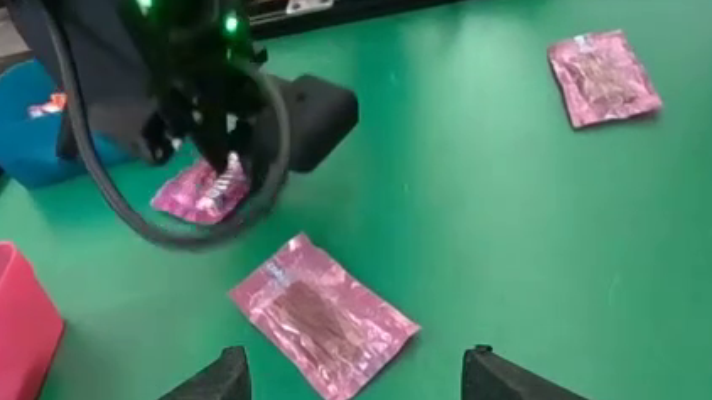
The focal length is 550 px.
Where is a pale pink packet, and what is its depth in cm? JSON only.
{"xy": [331, 324], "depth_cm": 31.2}
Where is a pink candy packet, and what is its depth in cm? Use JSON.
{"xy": [609, 93], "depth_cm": 37.2}
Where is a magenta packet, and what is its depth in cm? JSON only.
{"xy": [199, 194], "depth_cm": 41.4}
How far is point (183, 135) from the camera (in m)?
0.295
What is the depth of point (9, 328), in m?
0.319
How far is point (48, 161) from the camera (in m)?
0.483
